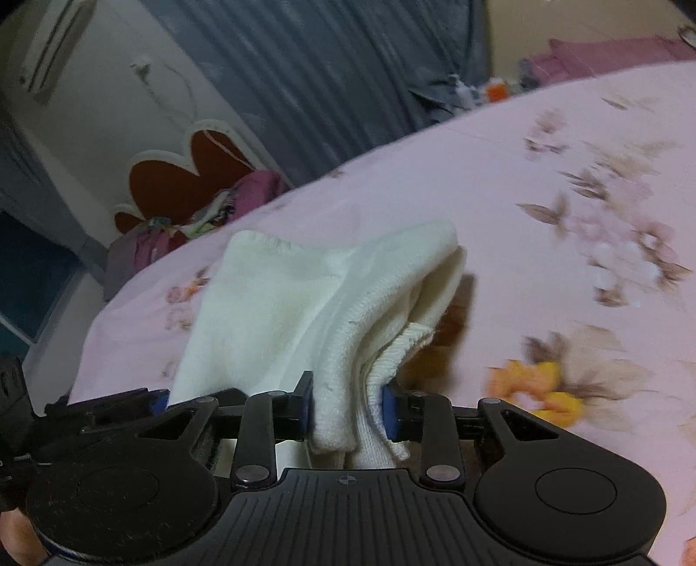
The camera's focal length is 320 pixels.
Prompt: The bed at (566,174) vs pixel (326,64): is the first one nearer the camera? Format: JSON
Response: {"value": true}

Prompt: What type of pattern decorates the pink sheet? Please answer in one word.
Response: Floral

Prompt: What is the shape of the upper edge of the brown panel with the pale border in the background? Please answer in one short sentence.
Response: Its upper edge is scalloped, with rounded lobes.

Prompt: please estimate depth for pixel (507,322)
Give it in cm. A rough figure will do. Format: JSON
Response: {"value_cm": 21}

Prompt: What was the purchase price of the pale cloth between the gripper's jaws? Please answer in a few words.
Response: The photo cannot tell.

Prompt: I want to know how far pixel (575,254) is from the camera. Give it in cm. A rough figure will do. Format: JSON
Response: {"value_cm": 21}

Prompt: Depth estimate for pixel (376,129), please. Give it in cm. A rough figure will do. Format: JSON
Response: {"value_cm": 136}

